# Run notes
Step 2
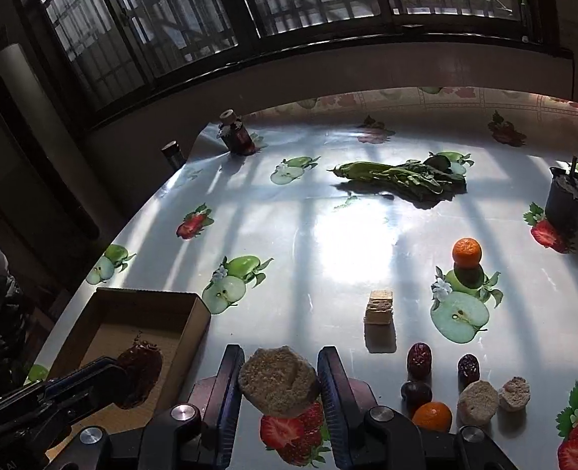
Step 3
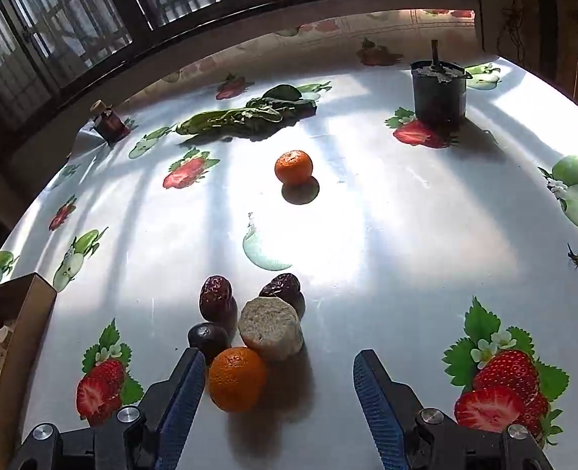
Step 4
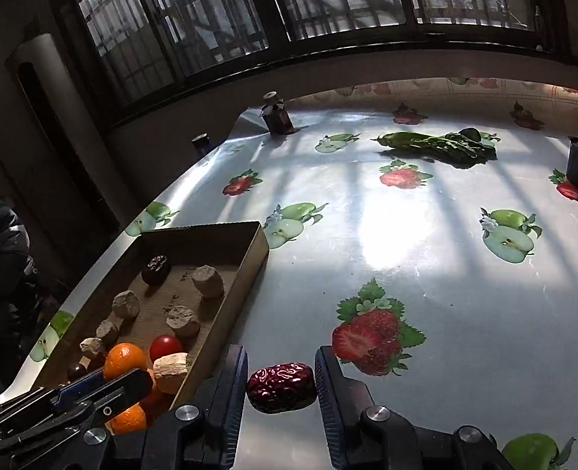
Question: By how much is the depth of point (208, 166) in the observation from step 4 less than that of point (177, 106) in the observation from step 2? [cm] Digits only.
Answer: 77

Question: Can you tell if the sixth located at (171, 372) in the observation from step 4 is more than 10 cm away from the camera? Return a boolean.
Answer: True

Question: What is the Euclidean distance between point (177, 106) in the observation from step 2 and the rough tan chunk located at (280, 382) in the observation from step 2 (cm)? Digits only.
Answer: 157

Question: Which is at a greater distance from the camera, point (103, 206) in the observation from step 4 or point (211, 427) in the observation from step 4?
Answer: point (103, 206) in the observation from step 4

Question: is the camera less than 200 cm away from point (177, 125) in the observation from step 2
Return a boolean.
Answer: True

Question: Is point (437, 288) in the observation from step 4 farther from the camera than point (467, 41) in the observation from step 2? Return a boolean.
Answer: False

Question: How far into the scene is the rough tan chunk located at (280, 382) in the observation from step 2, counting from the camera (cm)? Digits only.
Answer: 10

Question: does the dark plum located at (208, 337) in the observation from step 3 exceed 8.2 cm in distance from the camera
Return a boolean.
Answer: True

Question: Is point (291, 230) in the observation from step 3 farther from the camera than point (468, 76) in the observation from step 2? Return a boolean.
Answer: False

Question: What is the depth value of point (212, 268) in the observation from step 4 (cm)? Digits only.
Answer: 30

